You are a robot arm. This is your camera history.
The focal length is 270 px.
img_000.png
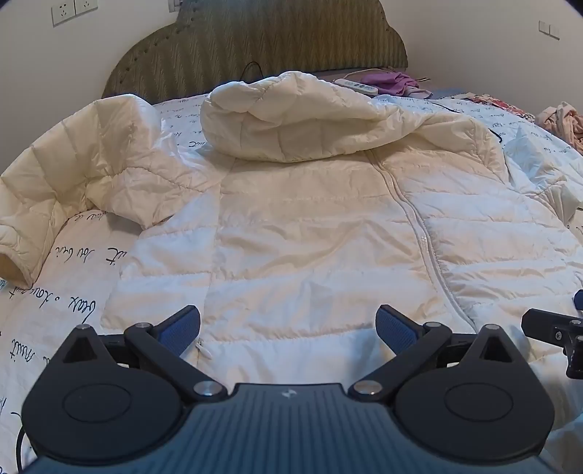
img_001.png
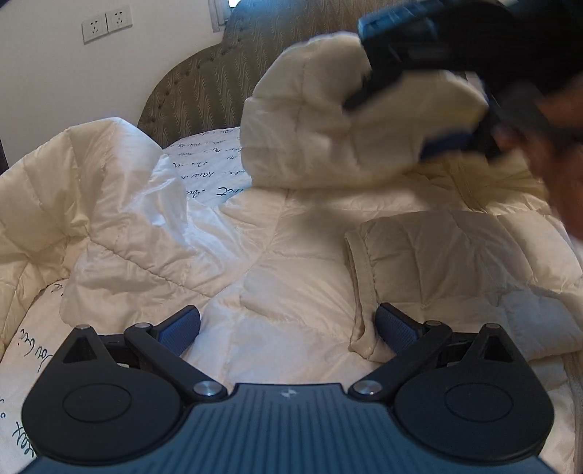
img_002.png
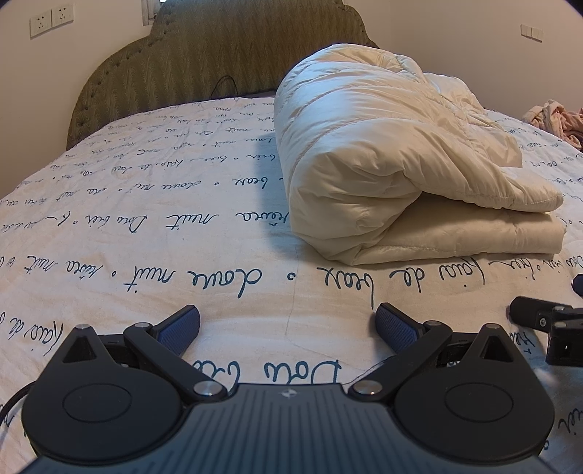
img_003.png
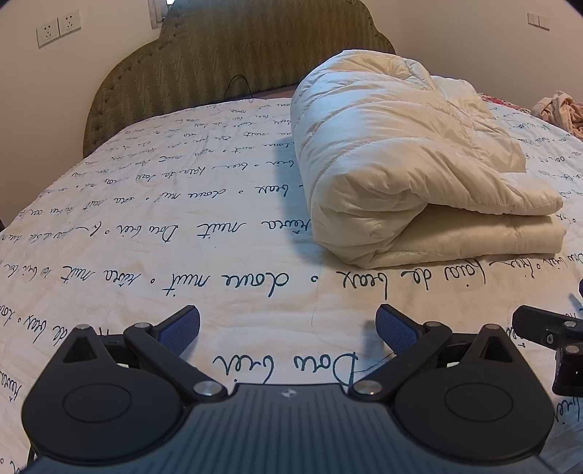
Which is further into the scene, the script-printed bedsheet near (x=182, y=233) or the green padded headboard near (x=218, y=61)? The green padded headboard.
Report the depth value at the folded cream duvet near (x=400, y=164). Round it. About 15 cm.
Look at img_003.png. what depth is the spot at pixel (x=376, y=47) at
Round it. About 144 cm.
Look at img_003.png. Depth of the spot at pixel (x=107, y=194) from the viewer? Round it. About 33 cm.
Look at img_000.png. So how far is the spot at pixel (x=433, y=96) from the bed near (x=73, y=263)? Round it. About 131 cm.
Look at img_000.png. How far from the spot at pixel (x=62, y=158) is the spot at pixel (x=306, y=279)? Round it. About 32 cm.
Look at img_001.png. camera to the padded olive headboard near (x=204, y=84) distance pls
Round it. About 74 cm.
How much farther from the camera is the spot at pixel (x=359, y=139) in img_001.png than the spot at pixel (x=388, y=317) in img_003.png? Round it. 7 cm.
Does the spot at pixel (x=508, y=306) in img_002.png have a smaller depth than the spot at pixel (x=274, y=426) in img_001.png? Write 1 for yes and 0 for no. 0
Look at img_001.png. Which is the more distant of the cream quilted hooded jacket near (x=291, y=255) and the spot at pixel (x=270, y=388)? The cream quilted hooded jacket near (x=291, y=255).
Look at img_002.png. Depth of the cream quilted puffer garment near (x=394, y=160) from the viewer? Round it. About 13 cm.
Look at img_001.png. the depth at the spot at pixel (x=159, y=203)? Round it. About 17 cm.
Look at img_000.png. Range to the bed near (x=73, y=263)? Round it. About 23 cm.
